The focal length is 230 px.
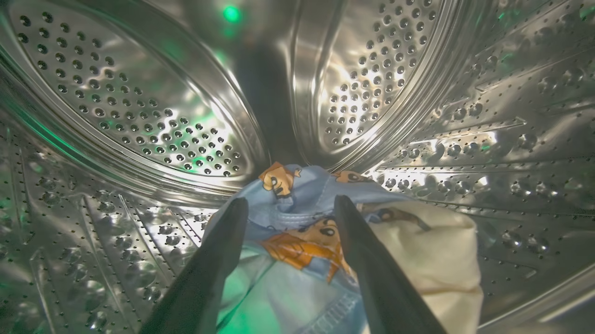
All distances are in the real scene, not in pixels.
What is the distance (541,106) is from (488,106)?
0.041m

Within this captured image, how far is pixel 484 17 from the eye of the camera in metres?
0.197

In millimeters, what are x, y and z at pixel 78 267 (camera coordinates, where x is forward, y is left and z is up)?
(178, 179, -89)

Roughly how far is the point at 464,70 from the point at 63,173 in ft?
1.351

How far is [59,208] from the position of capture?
0.642 ft

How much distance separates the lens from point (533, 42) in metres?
0.171

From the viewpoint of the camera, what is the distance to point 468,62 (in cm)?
22.0

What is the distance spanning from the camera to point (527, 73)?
0.586ft

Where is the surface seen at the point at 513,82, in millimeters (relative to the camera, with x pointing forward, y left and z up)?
(188, -190, 68)

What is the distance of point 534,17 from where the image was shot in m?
0.164

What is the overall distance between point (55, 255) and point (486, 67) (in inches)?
16.14

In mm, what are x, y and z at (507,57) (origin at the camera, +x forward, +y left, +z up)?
(191, -188, 91)

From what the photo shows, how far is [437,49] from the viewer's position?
0.757ft

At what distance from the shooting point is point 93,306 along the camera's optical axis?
0.548ft

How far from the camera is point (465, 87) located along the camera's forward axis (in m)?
0.225

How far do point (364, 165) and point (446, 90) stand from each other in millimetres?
121
